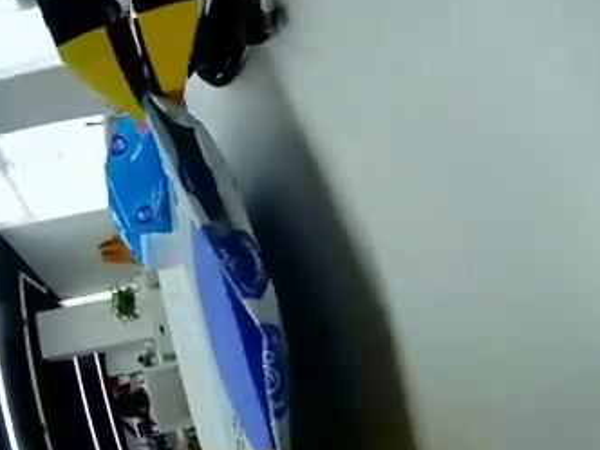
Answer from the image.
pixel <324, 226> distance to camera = 5.0 inches
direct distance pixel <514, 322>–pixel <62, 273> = 266.0 inches
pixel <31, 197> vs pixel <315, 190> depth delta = 135.8 inches
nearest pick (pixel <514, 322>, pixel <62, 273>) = pixel <514, 322>
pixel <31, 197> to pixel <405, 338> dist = 183.3 inches
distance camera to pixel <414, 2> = 2.9 inches
